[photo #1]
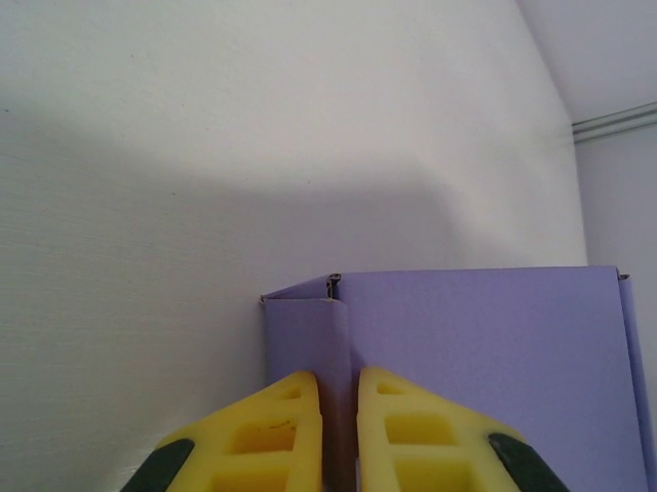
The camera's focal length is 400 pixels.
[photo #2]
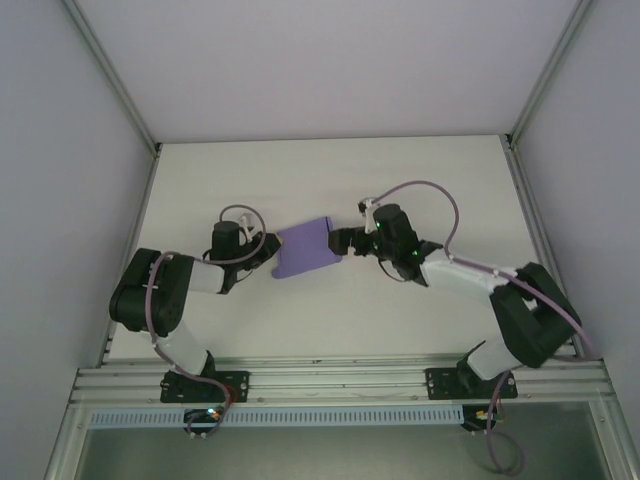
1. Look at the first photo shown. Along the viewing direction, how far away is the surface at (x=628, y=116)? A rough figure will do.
68cm
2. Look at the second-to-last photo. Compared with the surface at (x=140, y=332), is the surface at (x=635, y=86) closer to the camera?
no
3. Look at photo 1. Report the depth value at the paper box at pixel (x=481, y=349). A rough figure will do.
11cm
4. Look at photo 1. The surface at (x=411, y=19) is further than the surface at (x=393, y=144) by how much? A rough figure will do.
3cm
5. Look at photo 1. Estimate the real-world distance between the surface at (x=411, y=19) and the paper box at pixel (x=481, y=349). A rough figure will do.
20cm
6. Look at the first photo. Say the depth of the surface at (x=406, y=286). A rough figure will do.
10cm
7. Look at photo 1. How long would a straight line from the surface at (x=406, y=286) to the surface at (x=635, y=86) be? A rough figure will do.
76cm
